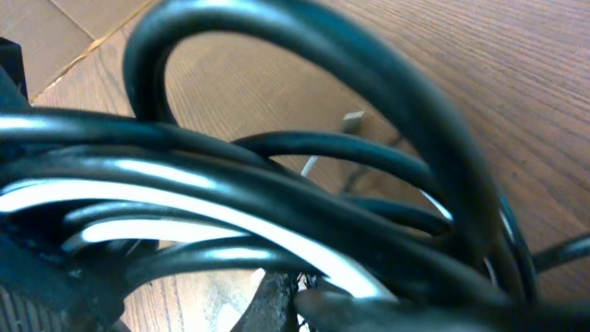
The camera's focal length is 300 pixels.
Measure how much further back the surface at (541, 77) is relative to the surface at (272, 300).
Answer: The surface at (541, 77) sits 0.166 m further back.
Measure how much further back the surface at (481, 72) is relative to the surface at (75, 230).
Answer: The surface at (481, 72) sits 0.187 m further back.
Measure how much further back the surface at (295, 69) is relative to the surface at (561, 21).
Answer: The surface at (295, 69) sits 0.108 m further back.
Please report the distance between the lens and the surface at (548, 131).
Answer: The camera is 0.212 m from the surface at (548, 131).
